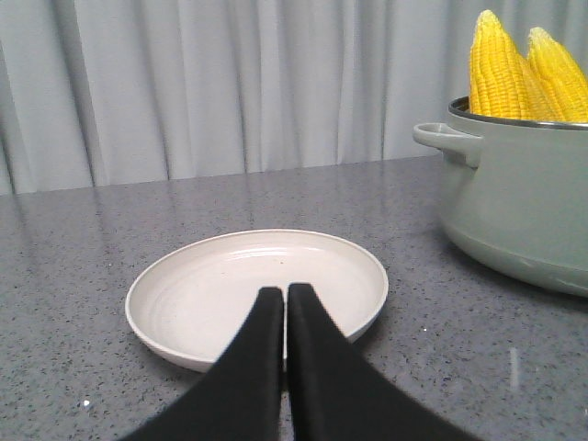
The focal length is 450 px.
**the camera and the point at (122, 242) more than 20 centimeters apart? Write 1 for yes and 0 for no.**
1

**the depth at the point at (535, 229)? Round it.**
About 32 centimeters

**Depth estimate for the point at (43, 314), please. Round it.**
About 38 centimeters

**hey which is further back, the point at (452, 341) or the point at (270, 152)**
The point at (270, 152)

**I want to know how far the point at (287, 98) is from the camera. Round it.**
About 74 centimeters

